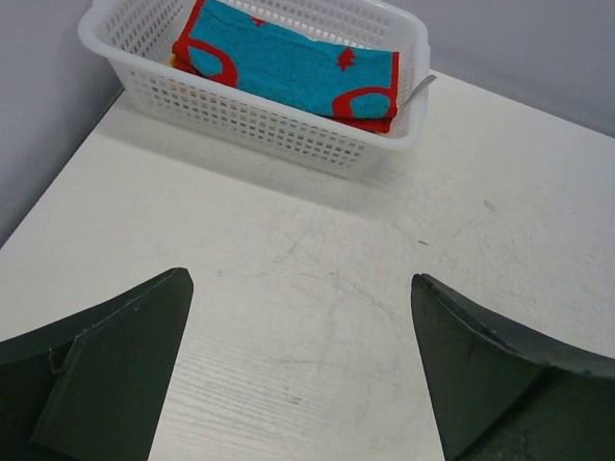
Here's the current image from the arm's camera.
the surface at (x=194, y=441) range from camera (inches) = 12.4
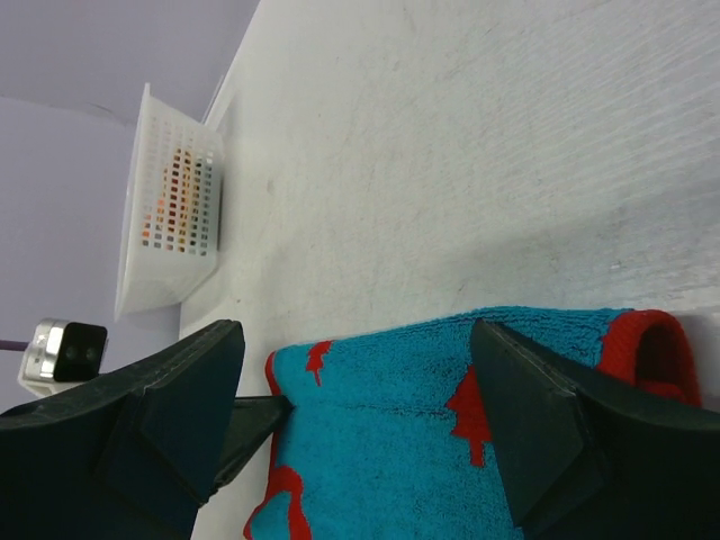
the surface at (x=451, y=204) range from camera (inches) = 7.4
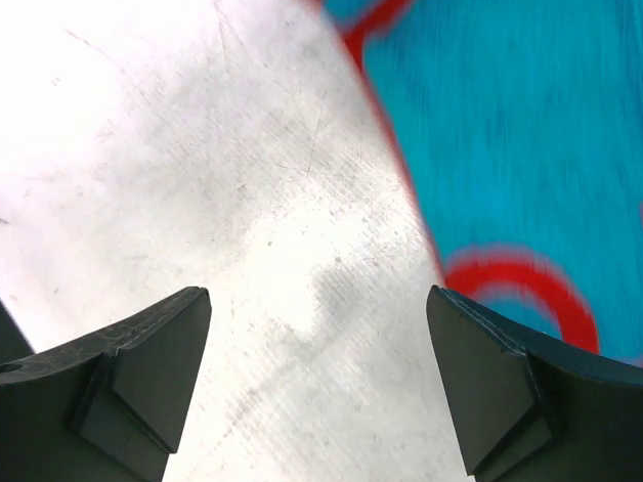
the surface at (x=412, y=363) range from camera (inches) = 7.9
